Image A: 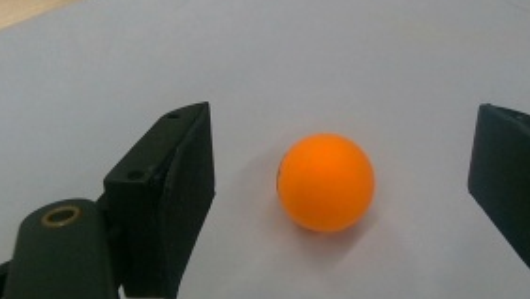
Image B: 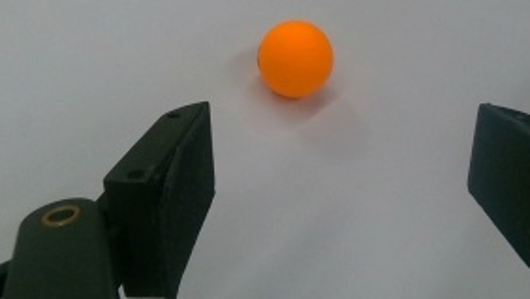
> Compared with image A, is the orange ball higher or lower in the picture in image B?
Higher
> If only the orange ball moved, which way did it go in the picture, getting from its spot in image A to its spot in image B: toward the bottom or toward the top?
Toward the top
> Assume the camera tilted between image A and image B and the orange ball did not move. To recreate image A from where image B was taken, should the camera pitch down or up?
Up
